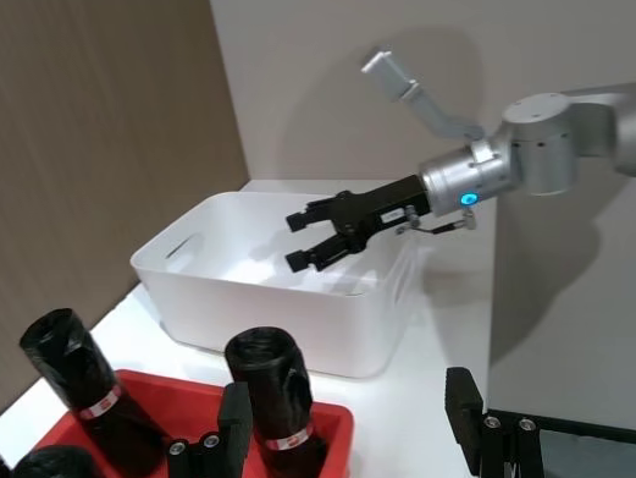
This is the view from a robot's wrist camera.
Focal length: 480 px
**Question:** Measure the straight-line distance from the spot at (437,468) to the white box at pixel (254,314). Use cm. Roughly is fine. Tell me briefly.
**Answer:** I get 22 cm.

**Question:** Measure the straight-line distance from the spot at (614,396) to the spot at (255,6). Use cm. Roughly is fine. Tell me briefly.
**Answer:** I get 110 cm.

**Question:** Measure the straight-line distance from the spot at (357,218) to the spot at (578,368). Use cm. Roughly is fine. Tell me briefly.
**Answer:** I get 85 cm.

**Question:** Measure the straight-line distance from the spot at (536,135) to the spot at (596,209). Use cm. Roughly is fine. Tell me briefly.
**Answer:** I get 55 cm.

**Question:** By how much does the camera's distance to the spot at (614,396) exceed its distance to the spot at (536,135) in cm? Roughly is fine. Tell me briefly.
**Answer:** Looks like 64 cm.

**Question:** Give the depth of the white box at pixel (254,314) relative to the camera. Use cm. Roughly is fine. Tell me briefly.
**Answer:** Around 49 cm.

